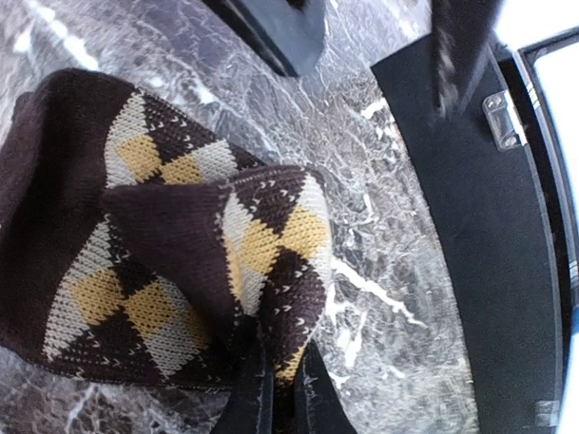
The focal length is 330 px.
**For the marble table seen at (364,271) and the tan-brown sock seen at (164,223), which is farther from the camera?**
marble table

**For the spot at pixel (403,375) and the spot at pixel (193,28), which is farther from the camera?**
spot at pixel (403,375)

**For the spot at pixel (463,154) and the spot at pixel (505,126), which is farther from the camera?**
spot at pixel (463,154)

